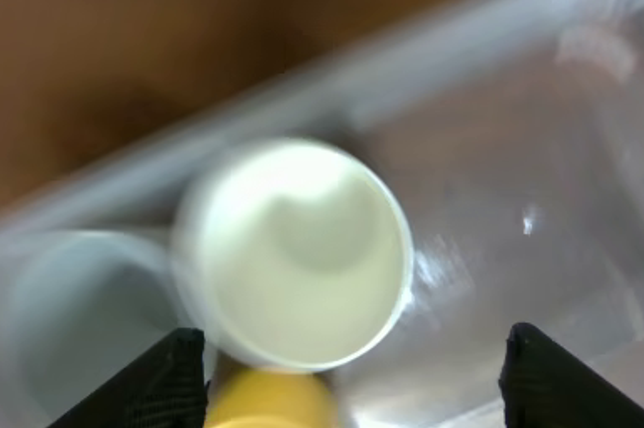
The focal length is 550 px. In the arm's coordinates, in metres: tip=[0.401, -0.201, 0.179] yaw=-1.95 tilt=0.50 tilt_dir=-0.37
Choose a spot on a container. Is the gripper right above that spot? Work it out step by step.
Container: pixel (608, 121)
Spot straight below the gripper: (341, 264)
Gap right in the picture ≈ 0.136 m
Gap up in the picture ≈ 0.063 m
Picture right, in the arm's axes = (cos(yaw), sin(yaw)) = (cos(-1.95), sin(-1.95)) = (-0.370, -0.929)
Picture up, in the arm's axes = (-sin(yaw), cos(yaw)) = (0.929, -0.370)
Move = gap right × picture right + gap up × picture up = 0.136 × (-0.370, -0.929) + 0.063 × (0.929, -0.370) = (0.008, -0.150) m
Target = tip + move = (0.401, -0.201) + (0.008, -0.150) = (0.409, -0.351) m
Length of the move = √(0.008² + (-0.150)²) = 0.150 m
Lined up (within 0.02 m)? 0.150 ≥ 0.02, so no
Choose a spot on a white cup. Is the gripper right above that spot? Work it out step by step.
White cup: pixel (291, 226)
Spot straight below the gripper: (341, 264)
Gap right in the picture ≈ -0.018 m
Gap up in the picture ≈ 0.013 m
Picture right, in the arm's axes = (cos(yaw), sin(yaw)) = (cos(-1.95), sin(-1.95)) = (-0.370, -0.929)
Picture up, in the arm's axes = (-sin(yaw), cos(yaw)) = (0.929, -0.370)
Move = gap right × picture right + gap up × picture up = -0.018 × (-0.370, -0.929) + 0.013 × (0.929, -0.370) = (0.019, 0.012) m
Target = tip + move = (0.401, -0.201) + (0.019, 0.012) = (0.420, -0.189) m
Length of the move = √(0.019² + 0.012²) = 0.022 m
Lined up (within 0.02 m)? 0.022 ≥ 0.02, so no
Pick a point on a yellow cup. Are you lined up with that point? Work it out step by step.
Yellow cup: pixel (268, 425)
Spot straight below the gripper: (341, 264)
Gap right in the picture ≈ -0.026 m
Gap up in the picture ≈ -0.058 m
Picture right, in the arm's axes = (cos(yaw), sin(yaw)) = (cos(-1.95), sin(-1.95)) = (-0.370, -0.929)
Picture up, in the arm's axes = (-sin(yaw), cos(yaw)) = (0.929, -0.370)
Move = gap right × picture right + gap up × picture up = -0.026 × (-0.370, -0.929) + (-0.058) × (0.929, -0.370) = (-0.044, 0.046) m
Target = tip + move = (0.401, -0.201) + (-0.044, 0.046) = (0.357, -0.155) m
Length of the move = √((-0.044)² + 0.046²) = 0.064 m
Lined up (within 0.02 m)? 0.064 ≥ 0.02, so no
